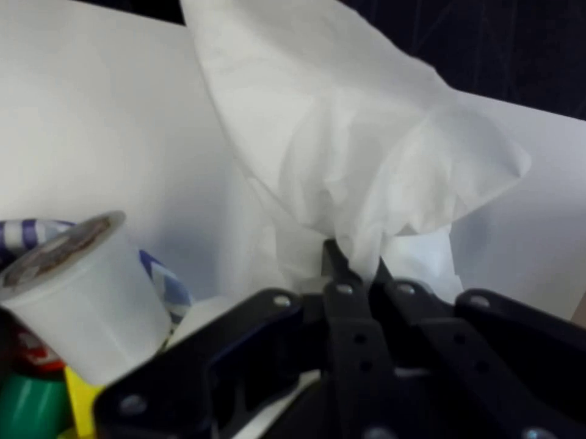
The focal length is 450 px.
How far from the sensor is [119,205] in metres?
0.206

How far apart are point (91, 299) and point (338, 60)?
121mm

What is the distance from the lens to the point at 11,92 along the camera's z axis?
0.198m

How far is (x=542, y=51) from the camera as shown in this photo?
3.906ft

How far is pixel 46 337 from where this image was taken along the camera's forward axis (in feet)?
0.445

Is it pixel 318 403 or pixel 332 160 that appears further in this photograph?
pixel 332 160

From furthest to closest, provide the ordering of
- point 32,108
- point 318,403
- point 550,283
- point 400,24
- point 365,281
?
point 400,24
point 550,283
point 32,108
point 365,281
point 318,403

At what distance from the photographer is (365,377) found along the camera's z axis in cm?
8.7

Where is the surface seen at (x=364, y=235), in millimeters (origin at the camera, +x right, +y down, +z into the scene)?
(23, 5, 149)

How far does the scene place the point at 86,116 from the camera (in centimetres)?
20.4

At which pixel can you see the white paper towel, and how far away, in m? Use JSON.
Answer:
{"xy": [335, 140], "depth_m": 0.159}

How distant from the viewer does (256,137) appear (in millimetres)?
159

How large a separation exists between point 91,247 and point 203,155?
0.093m

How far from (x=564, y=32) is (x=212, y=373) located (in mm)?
1422

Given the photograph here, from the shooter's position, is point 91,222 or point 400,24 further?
point 400,24

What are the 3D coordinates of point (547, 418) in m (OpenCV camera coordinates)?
(0.041, 0.033, 0.076)

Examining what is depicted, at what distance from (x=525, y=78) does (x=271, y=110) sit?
121.7cm

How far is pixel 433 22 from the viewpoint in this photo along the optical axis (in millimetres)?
1136
